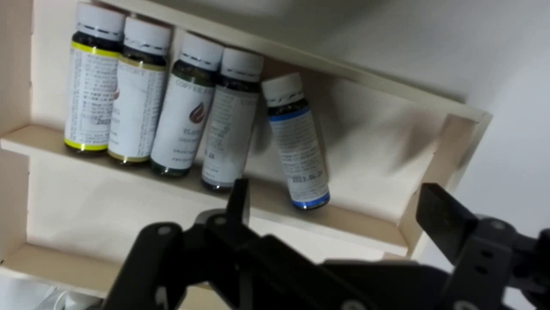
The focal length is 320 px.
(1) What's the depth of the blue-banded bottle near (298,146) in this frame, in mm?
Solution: ~172 millimetres.
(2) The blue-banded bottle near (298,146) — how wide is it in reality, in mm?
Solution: ~25 millimetres.
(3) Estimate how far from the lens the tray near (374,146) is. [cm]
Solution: ~19 centimetres.
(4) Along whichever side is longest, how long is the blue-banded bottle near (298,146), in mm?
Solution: ~76 millimetres.
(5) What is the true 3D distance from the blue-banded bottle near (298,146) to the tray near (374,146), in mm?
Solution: ~53 millimetres.
